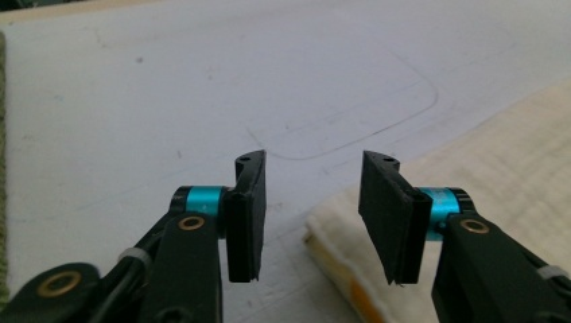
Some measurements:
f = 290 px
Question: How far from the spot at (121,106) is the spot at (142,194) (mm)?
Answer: Looks like 72 mm.

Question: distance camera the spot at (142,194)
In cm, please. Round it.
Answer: Maybe 15 cm.

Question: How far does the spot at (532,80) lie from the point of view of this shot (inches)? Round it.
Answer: Somewhere near 9 in.

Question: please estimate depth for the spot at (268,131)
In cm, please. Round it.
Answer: Depth: 18 cm.

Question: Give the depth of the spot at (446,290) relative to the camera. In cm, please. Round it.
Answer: Somewhere near 7 cm.

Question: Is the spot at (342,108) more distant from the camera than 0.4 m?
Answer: nope

